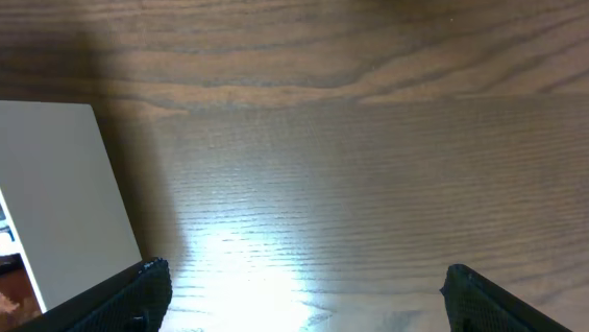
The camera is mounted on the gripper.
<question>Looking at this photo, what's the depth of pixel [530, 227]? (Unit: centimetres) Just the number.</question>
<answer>27</answer>
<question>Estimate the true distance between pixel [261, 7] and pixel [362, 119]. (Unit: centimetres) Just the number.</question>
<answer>12</answer>
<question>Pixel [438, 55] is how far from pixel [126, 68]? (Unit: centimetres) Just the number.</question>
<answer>25</answer>
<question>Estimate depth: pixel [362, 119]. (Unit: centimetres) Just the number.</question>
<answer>27</answer>
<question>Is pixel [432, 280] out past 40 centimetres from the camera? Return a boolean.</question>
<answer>false</answer>
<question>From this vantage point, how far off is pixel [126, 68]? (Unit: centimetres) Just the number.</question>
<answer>28</answer>
